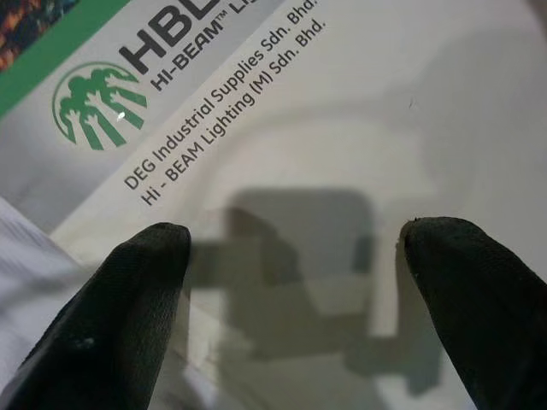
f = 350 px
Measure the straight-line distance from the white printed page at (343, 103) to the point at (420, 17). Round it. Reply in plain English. The distance of the white printed page at (343, 103) from the point at (420, 17) is about 4 centimetres.
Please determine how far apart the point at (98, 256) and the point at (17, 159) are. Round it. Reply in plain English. The 3D distance between the point at (98, 256) and the point at (17, 159) comes to 4 centimetres.
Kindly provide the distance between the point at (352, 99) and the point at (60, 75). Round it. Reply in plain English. From the point at (352, 99) to the point at (60, 75) it is 9 centimetres.
